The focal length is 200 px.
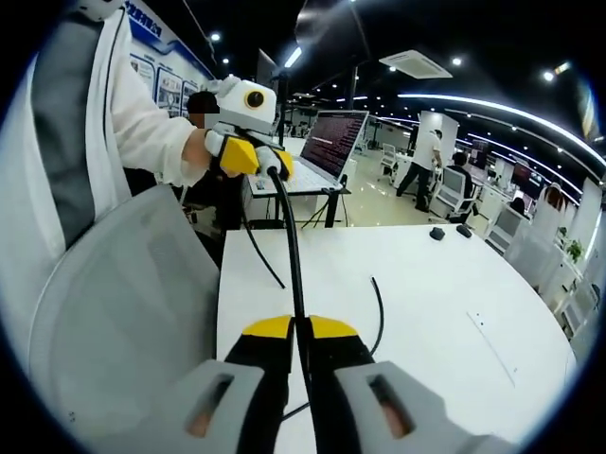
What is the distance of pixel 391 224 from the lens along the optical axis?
2518 mm

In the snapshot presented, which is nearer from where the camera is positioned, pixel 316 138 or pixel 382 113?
pixel 316 138

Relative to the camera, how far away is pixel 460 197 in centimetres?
196.8

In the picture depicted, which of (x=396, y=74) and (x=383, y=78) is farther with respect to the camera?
(x=383, y=78)

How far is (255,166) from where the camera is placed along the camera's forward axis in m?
0.150

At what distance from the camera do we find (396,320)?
355mm

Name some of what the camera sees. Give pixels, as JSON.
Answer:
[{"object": "cable", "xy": [292, 237]}]

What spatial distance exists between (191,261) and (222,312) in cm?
11.5

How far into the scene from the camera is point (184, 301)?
285 millimetres

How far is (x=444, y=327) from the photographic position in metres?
0.325

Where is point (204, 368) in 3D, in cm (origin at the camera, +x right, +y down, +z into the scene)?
(-3.5, 5.0, 5.2)

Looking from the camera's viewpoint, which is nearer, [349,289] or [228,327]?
[228,327]

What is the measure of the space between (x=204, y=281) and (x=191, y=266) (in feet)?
0.147

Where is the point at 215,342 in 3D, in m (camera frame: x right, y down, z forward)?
(-0.164, 0.214, 0.304)

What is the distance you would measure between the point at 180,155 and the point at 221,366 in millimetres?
295

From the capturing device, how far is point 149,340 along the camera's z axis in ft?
0.590

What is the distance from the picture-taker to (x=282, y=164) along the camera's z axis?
165 mm

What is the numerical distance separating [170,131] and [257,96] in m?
0.166
